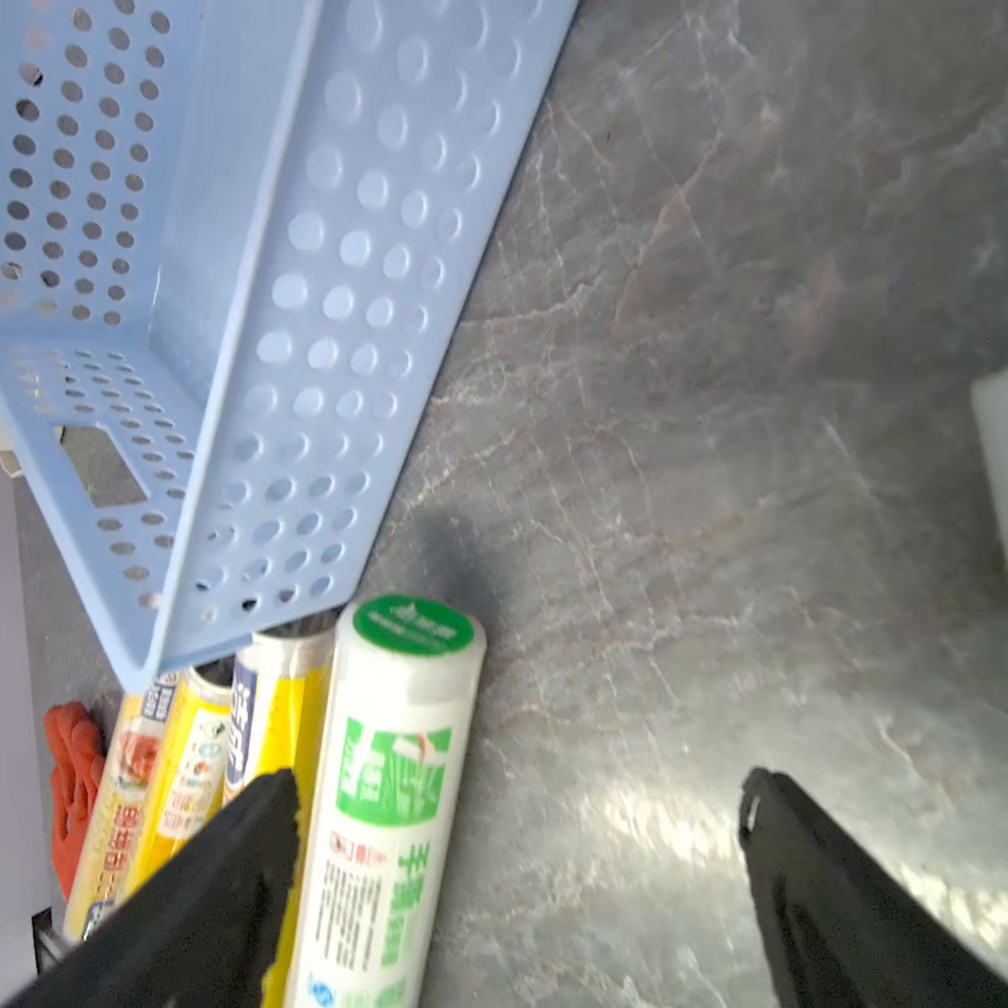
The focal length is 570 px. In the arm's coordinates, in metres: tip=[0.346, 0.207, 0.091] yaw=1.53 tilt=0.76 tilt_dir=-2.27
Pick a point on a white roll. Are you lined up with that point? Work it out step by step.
White roll: at (406, 674)
Spot straight below the gripper: (680, 683)
Offset right in the picture ~ -0.065 m
Offset up in the picture ~ 0.000 m
Picture right, in the arm's axes = (cos(yaw), sin(yaw)) = (cos(1.53), sin(1.53)) = (0.041, 0.999)
Picture up, in the arm's axes = (-sin(yaw), cos(yaw)) = (-0.999, 0.041)
Move = offset right * picture right + offset up * picture up = -0.065 * (0.041, 0.999) + 0.000 * (-0.999, 0.041) = (-0.003, -0.065) m
New position = tip + move = (0.346, 0.207) + (-0.003, -0.065) = (0.343, 0.142) m
Length of the move = sqrt((-0.003)**2 + (-0.065)**2) = 0.065 m
Lined up (within 0.02 m)? 0.065 >= 0.02, so no
